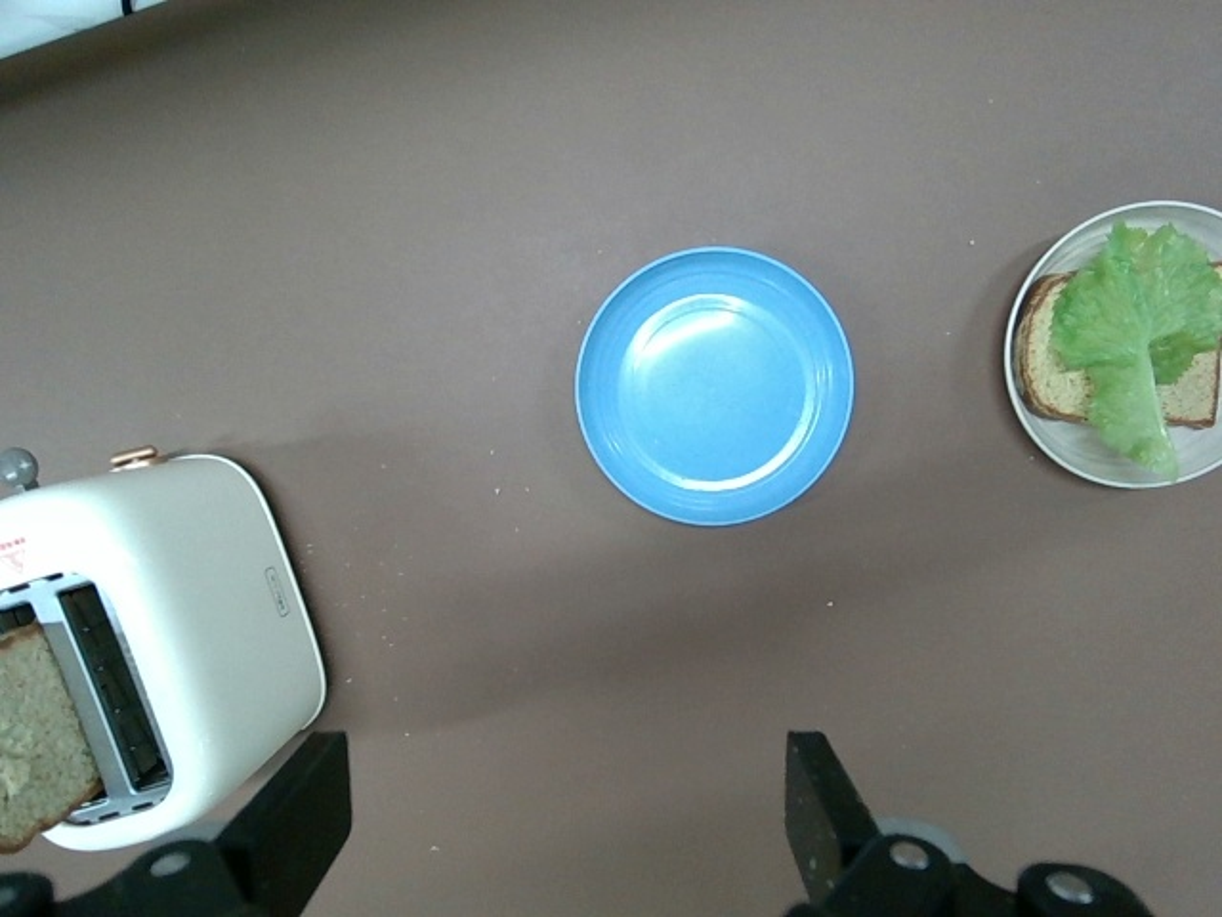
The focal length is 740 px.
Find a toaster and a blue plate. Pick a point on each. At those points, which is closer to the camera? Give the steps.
Toaster: at (149, 568), depth ≈ 43.3 cm
Blue plate: at (715, 367), depth ≈ 54.6 cm
Depths: 43.3 < 54.6
Closer: toaster
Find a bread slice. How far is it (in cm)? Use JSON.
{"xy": [48, 768], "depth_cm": 41.5}
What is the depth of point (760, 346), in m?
0.542
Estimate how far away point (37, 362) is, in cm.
57.9
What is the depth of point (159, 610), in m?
0.432
